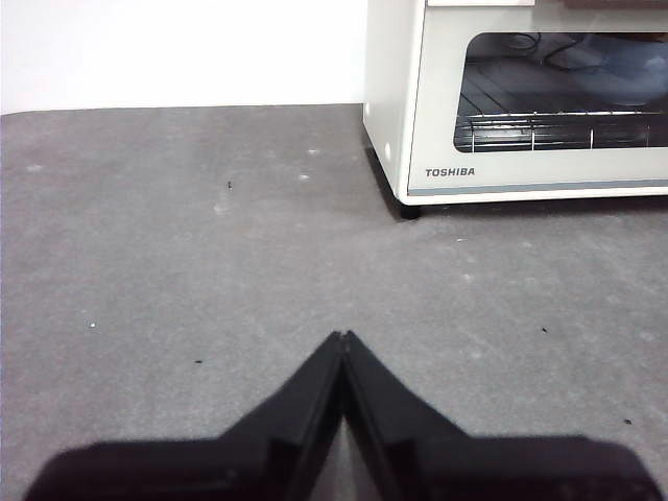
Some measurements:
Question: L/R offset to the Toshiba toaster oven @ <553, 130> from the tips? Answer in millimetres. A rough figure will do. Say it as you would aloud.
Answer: right by one hundred seventy millimetres

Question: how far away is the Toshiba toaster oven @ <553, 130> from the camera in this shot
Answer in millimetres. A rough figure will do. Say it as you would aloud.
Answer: three hundred eighty-six millimetres

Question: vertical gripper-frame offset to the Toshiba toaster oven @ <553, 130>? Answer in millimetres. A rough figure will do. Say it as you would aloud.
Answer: up by twenty-seven millimetres

